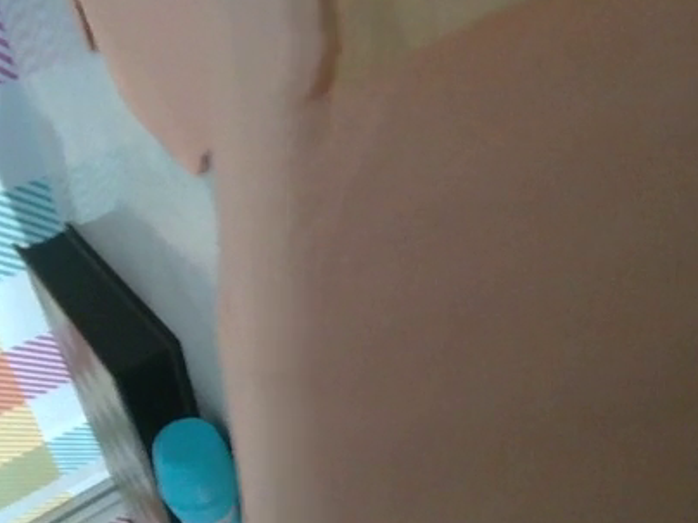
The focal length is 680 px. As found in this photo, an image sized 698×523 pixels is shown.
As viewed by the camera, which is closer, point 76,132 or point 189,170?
point 189,170

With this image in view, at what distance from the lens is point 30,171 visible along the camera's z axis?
0.52 meters

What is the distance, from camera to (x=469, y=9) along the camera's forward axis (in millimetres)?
129

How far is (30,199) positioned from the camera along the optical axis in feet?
1.74

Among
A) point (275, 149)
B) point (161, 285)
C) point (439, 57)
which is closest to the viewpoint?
point (439, 57)

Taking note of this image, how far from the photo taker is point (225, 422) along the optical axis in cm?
37.4

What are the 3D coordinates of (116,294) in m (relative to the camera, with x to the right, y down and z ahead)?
(-0.148, 0.021, 0.420)

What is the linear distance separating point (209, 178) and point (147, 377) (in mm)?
169

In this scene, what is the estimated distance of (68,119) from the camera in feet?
1.24

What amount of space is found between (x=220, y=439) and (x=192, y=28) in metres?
0.23

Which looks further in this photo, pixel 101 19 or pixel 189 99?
pixel 101 19

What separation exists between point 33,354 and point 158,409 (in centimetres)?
31.8

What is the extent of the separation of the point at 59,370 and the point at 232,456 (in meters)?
0.38

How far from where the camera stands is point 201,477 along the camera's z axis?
1.171ft

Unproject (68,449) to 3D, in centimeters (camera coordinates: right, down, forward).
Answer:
(-33.6, 22.5, 76.9)

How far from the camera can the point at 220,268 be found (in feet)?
0.90

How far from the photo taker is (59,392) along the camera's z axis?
69.8 cm

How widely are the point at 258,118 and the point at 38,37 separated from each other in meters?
0.23

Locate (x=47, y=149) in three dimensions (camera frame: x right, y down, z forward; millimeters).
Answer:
(-205, -77, 449)

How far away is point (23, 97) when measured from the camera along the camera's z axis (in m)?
0.47

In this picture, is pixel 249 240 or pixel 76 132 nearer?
pixel 249 240

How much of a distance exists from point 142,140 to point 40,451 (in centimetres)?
58.3

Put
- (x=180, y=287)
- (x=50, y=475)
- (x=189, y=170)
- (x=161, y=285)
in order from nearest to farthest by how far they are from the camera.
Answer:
(x=189, y=170) → (x=180, y=287) → (x=161, y=285) → (x=50, y=475)
